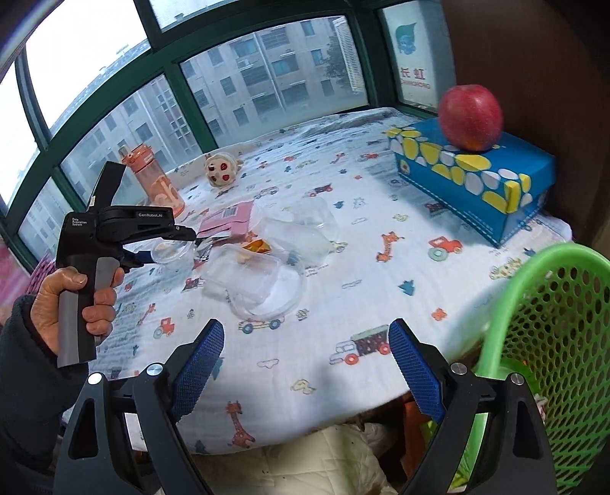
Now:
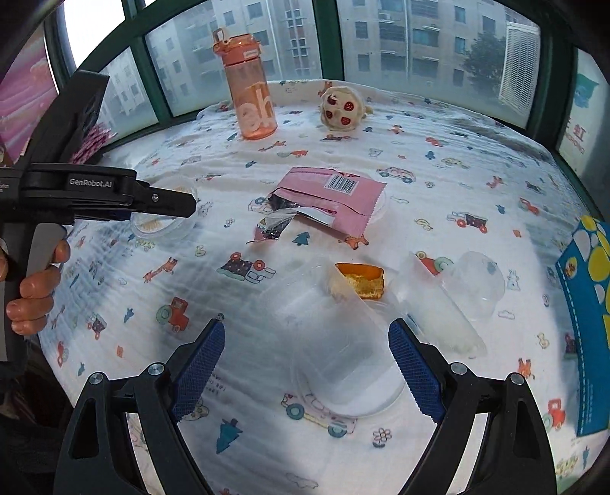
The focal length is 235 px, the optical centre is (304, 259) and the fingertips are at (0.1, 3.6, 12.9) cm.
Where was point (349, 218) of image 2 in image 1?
[238, 226]
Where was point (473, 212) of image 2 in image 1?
[321, 184]
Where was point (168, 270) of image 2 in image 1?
[151, 311]
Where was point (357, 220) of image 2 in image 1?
[243, 225]
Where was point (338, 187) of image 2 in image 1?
[228, 215]
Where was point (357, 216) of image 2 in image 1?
[242, 223]
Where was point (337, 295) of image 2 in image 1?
[244, 261]
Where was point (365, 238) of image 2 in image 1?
[254, 233]
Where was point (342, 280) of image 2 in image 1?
[243, 252]
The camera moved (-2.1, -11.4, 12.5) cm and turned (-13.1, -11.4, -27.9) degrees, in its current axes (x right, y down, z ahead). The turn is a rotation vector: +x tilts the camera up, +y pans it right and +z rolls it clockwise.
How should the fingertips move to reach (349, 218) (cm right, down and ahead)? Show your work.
In image 1: (238, 226)
Lens distortion: small
Without the rotation = (238, 226) rotated by (13.1, 11.4, 27.9) degrees = (319, 154)
Disparity in y = 154 - 218 = -64 px
Pixels from centre = 154 - 259 = -105 px
Depth = (focal length * move down - pixels from centre * move ahead) / disparity = (235 * (-11.4) - (-105) * 12.5) / (-64) = (-2679 - (-1312.5)) / (-64) = -1366.5 / (-64) = 21.4 cm
Right of the camera = (x - centre x) * depth / focal length = (349 - 304) * 21.4 / 235 = 4.1 cm
Down from the camera = (y - centre y) * depth / focal length = (218 - 259) * 21.4 / 235 = -3.7 cm
Offset = (right, down, depth) - fingertips = (4.1, -3.7, 21.4) - (0.1, 3.6, 12.9) = (4.0, -7.3, 8.5) cm
Between the fingers? no
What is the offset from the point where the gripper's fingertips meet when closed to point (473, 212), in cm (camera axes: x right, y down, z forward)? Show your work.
In image 1: (321, 184)
Lens distortion: too large to triangulate
Depth by eye: about 22.9 cm
Right of the camera: about 20.7 cm
Down from the camera: about -5.8 cm
Offset = (right, down, depth) - fingertips = (20.7, -5.8, 22.9) - (0.1, 3.6, 12.9) = (20.6, -9.4, 10.0) cm
Between the fingers? no
